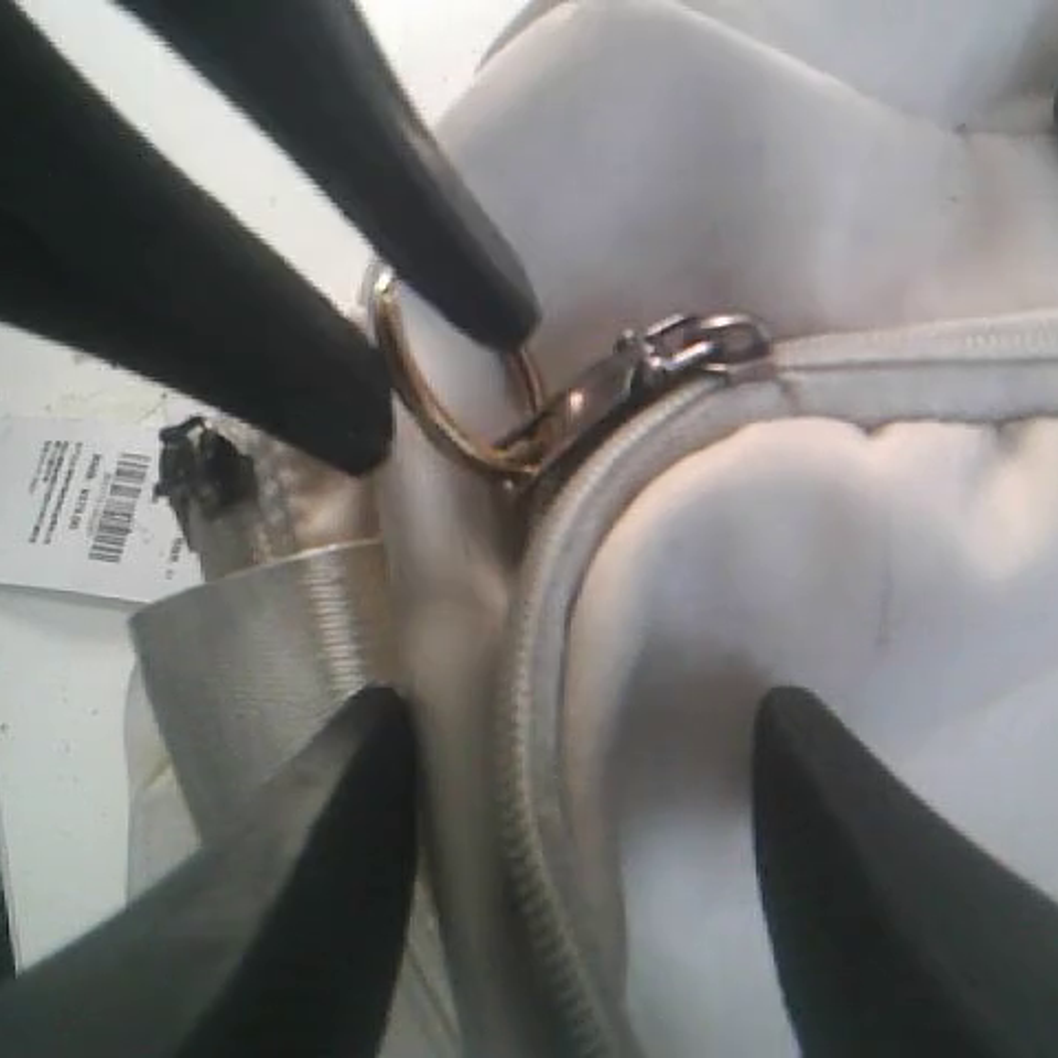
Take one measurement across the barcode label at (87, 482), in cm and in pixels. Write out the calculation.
Real size: about 4.9 cm
Edges: (73, 591), (96, 419)
Size in the image = sqrt((96 - 73)^2 + (591 - 419)^2) = 174 px
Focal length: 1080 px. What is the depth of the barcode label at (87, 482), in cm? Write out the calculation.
Distance from the camera = focal length * real size / size in the image = 1080 * 4.9 / 174 = 30.4 cm
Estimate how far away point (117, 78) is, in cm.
34.9
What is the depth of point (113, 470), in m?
0.298
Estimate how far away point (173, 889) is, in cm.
7.8
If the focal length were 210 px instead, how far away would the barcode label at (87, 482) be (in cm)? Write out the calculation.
Distance from the camera = focal length * real size / size in the image = 210 * 4.9 / 174 = 5.9 cm
